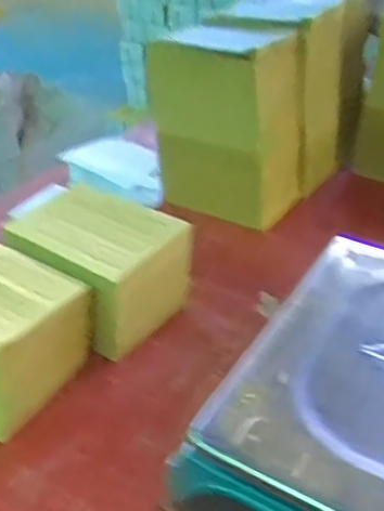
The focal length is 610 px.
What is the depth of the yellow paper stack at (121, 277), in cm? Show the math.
Edge pixels: (57, 194), (164, 322)
Physical size ≈ 17.5 cm
Size in pixels = √((164 - 57)² + (322 - 194)²) = 167 px
Depth = focal length · physical size / size in pixels = 610 · 17.5 / 167 = 63.9 cm
